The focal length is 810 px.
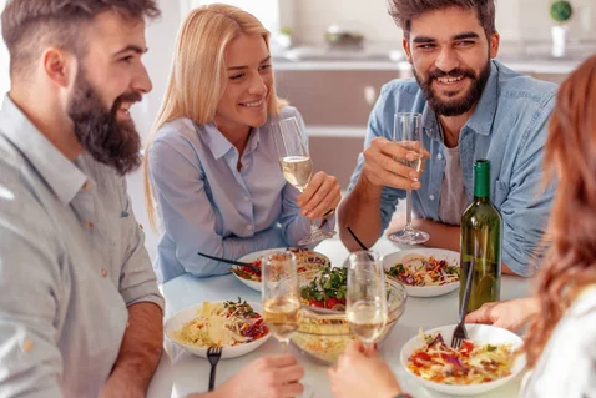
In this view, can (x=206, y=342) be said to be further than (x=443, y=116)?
No

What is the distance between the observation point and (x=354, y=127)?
16.4ft

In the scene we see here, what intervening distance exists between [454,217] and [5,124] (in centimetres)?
142

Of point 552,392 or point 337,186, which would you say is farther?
point 337,186

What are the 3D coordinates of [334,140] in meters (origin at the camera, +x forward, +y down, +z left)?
(5.04, -0.37, -0.23)

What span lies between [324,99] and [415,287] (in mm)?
3203

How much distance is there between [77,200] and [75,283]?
0.17 metres

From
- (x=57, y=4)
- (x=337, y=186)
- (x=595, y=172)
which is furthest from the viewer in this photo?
(x=337, y=186)

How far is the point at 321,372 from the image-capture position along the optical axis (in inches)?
61.7

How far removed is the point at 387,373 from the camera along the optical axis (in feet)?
4.39

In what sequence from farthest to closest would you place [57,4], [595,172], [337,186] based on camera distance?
[337,186], [57,4], [595,172]

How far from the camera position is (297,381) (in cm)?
143

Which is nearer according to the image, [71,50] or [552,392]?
[552,392]

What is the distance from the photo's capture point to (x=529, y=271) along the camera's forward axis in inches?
79.2

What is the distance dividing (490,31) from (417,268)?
0.80 meters

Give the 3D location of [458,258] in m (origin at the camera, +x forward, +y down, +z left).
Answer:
(2.07, 0.15, -0.41)

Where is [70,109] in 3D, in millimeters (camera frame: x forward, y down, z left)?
(1512, -167, 423)

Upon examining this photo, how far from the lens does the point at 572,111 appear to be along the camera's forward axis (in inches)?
41.7

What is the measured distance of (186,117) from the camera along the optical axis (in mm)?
2451

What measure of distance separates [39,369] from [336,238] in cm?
127

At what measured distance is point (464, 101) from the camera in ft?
7.62

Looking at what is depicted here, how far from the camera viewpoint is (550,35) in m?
5.01

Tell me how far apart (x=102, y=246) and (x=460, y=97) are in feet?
3.81
